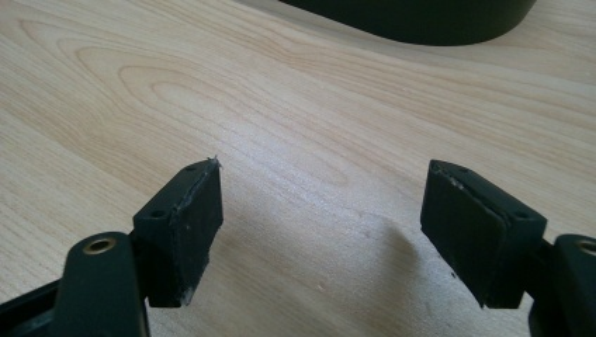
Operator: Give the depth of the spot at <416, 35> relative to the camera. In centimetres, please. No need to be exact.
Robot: 16
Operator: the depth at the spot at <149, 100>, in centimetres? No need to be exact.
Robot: 14
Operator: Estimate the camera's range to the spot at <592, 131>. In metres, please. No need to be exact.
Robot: 0.14
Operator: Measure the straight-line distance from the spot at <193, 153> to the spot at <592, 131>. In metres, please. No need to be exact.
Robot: 0.18
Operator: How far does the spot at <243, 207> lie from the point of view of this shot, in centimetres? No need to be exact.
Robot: 11
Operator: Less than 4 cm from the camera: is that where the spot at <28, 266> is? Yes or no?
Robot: No.
